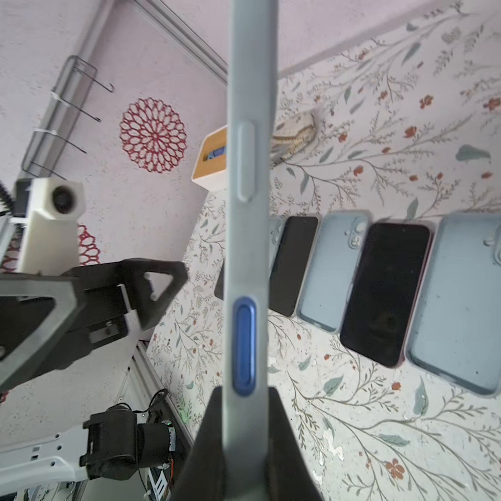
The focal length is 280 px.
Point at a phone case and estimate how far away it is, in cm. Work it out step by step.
Location: (484, 247)
Edges: (450, 381), (490, 214)
Size in pixels = √((490 − 450)² + (381 − 214)²) = 172 px
Real size ≈ 15.0 cm
Distance from the camera = focal length × real size ÷ size in pixels = 280 × 15.0 ÷ 172 = 24.4 cm
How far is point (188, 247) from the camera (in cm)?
72.9
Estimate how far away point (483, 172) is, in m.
0.28
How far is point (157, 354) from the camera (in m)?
0.68
